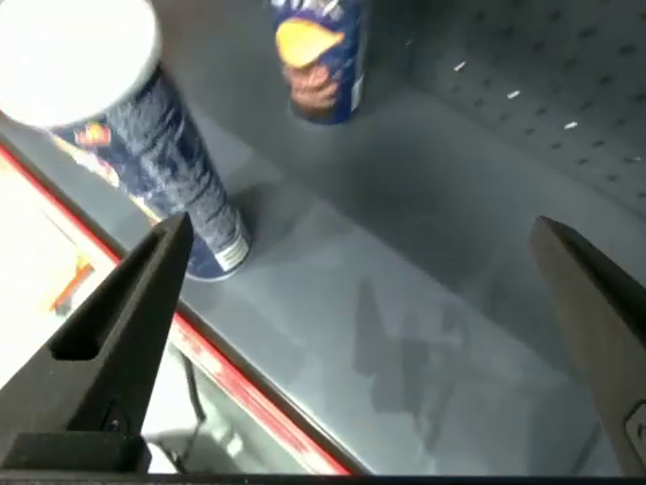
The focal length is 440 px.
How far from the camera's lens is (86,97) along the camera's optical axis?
0.161 metres

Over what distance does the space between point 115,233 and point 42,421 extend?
339 millimetres

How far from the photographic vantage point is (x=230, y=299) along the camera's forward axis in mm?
348

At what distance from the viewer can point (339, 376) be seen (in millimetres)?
319

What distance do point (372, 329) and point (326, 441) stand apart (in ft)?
0.278

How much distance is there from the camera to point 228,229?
0.970 feet

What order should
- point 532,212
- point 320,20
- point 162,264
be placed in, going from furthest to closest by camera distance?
point 532,212
point 320,20
point 162,264

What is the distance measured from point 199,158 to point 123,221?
187 mm

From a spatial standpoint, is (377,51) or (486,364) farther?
(377,51)

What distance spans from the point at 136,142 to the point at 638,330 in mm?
181

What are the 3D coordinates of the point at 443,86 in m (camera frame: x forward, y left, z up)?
(0.404, -0.112, 0.144)

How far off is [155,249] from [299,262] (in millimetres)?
256

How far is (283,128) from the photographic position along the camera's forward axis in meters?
0.414

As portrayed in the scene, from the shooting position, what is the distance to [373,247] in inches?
14.17

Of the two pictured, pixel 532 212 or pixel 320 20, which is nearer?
pixel 320 20

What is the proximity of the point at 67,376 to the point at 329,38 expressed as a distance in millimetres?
287

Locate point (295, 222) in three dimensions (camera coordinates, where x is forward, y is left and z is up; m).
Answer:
(0.374, 0.023, 0.017)

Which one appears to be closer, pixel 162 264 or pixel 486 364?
pixel 162 264

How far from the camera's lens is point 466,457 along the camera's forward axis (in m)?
0.293

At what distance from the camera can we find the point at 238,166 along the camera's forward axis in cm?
39.9

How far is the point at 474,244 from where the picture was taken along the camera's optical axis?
35.6cm

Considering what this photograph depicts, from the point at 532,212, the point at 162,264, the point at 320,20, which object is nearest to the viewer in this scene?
the point at 162,264

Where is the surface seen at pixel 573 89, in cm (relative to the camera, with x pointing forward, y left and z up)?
(32.5, -19.0, 11.5)
